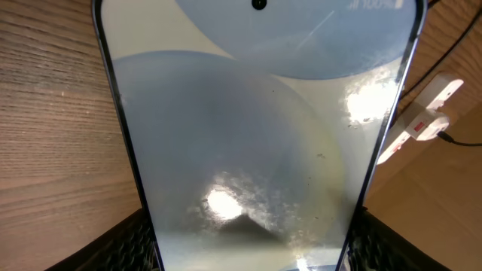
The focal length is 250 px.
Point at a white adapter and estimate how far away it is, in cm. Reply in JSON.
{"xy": [420, 123], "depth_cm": 40.7}
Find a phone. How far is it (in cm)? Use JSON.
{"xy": [257, 82], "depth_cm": 6.2}
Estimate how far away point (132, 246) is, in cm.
7.8
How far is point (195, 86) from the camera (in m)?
0.063
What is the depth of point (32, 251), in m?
0.243
